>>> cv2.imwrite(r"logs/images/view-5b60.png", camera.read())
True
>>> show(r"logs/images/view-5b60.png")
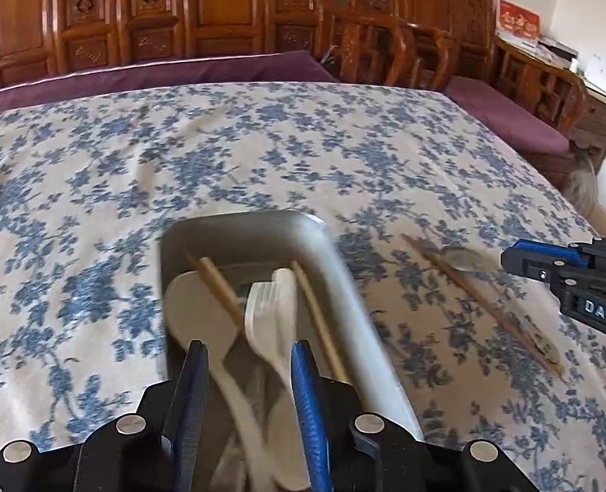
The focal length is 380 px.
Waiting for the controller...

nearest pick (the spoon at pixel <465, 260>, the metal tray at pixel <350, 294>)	the metal tray
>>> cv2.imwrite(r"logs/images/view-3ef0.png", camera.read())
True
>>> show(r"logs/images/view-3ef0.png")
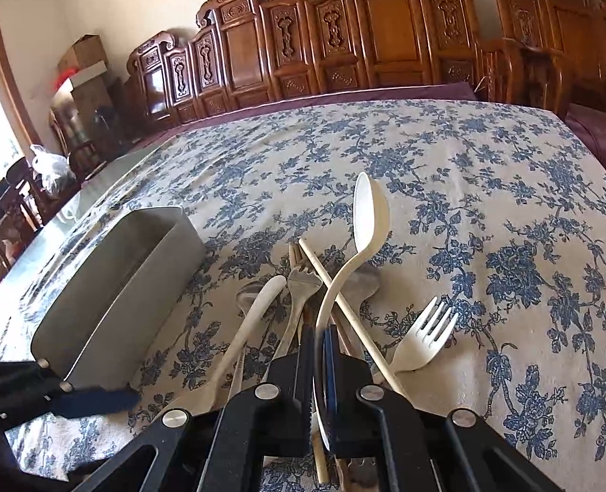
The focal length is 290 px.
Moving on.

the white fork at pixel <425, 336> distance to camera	16 centimeters
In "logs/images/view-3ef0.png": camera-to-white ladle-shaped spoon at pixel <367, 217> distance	15 centimeters
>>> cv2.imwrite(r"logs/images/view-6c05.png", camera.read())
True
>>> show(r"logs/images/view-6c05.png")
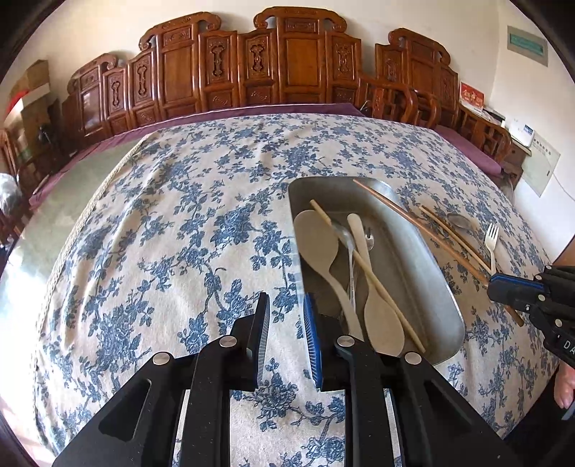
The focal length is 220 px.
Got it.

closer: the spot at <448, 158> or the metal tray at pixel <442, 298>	the metal tray at pixel <442, 298>
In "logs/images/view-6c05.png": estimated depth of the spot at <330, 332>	9 centimeters
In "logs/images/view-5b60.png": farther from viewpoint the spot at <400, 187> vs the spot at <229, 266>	the spot at <400, 187>
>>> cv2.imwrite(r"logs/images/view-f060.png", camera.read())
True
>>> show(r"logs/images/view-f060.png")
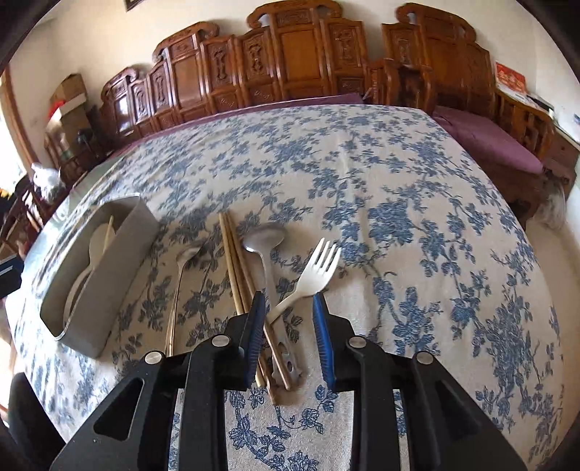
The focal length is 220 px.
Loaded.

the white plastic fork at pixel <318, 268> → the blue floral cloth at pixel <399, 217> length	11 centimeters
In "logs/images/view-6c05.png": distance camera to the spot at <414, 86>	98 centimeters
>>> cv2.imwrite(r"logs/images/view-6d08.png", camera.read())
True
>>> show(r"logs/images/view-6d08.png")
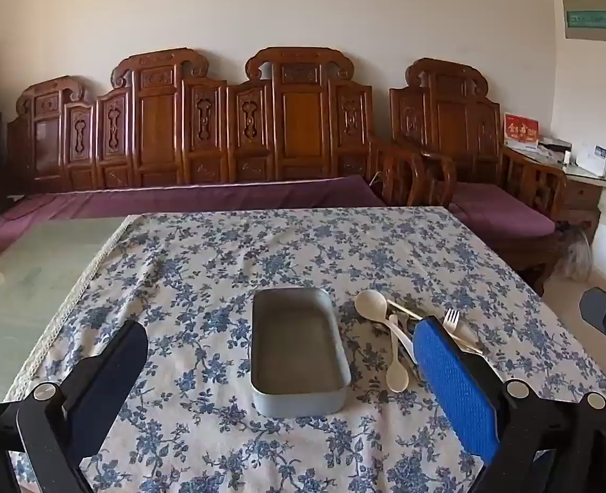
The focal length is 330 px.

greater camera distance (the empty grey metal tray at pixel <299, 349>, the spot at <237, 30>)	the spot at <237, 30>
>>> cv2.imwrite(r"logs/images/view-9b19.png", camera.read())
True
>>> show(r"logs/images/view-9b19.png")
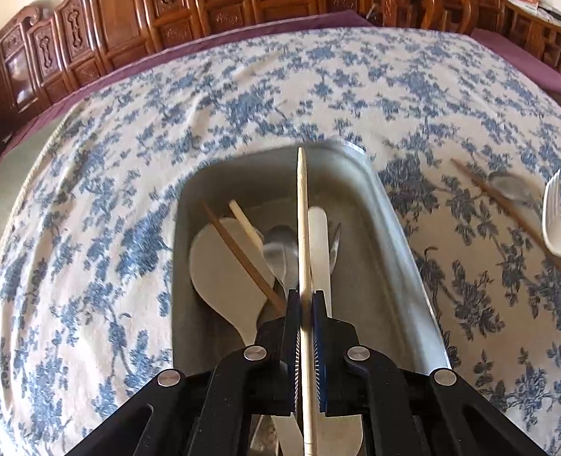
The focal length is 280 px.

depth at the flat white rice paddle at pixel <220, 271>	16 centimeters
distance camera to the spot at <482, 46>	42 centimeters
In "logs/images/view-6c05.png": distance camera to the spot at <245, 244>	25 centimeters
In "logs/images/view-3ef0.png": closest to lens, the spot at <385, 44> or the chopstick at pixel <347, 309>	the chopstick at pixel <347, 309>
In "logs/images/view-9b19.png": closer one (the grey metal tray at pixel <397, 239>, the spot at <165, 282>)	the grey metal tray at pixel <397, 239>
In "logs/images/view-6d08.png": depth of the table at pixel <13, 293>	53 centimeters
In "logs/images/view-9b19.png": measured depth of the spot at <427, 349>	11 centimeters
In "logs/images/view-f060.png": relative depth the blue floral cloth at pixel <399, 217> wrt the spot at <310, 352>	7 centimeters
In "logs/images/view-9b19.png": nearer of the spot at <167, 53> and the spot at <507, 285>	the spot at <507, 285>
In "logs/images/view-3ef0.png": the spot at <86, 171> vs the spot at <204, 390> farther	the spot at <86, 171>
